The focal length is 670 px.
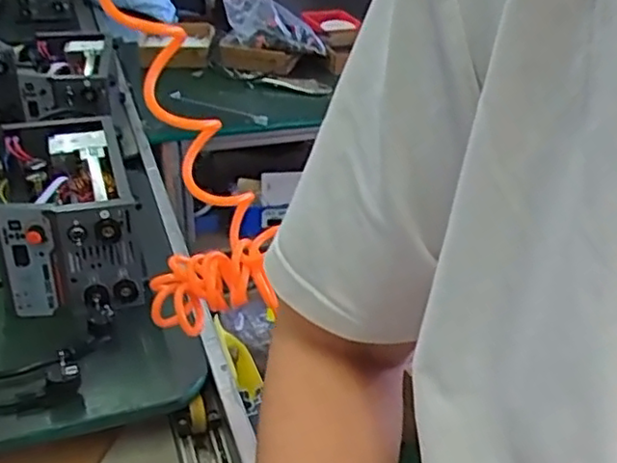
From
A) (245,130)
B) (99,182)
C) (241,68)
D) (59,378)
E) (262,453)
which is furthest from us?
(241,68)

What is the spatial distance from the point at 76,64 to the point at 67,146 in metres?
0.465

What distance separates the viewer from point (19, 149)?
3.105ft

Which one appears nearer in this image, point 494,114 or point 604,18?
point 604,18

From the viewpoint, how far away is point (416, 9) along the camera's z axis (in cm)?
22.8

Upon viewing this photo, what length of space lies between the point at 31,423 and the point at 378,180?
1.951ft

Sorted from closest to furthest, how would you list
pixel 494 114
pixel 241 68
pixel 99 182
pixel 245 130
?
pixel 494 114 → pixel 99 182 → pixel 245 130 → pixel 241 68

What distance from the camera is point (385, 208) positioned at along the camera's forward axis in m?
0.268

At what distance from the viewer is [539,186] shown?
7.83 inches

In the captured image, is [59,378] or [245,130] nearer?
[59,378]

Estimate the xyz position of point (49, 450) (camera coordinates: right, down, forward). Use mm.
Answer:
(-304, 258, 781)

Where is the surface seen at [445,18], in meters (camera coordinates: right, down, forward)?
(0.045, -0.070, 0.219)

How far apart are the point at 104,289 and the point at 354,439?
588mm

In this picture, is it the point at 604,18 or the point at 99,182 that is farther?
the point at 99,182

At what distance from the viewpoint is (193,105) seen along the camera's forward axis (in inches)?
59.11

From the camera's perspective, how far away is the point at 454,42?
22.0 centimetres

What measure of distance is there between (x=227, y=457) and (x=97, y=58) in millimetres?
947

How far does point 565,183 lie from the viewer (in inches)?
7.56

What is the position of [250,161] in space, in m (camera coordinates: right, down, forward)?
(-0.139, -0.167, 1.589)

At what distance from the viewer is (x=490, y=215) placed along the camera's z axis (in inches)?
8.48

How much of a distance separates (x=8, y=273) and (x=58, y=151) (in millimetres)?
219

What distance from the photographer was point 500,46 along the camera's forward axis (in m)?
0.197

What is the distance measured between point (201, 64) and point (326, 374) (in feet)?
4.816
